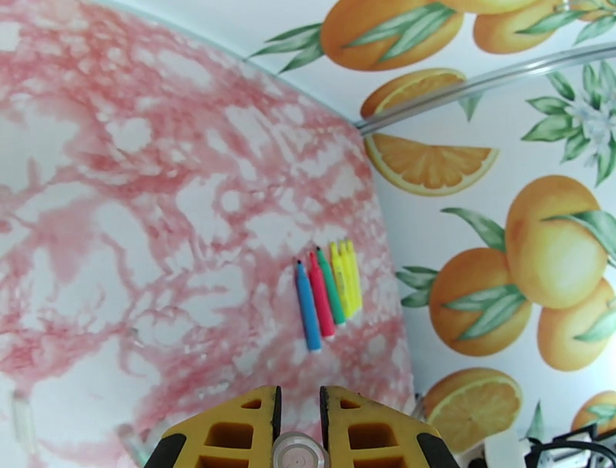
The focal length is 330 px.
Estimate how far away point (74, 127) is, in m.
0.21
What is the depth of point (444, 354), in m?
0.73
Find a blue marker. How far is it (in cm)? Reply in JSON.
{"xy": [308, 306], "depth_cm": 41.0}
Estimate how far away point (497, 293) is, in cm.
65.2
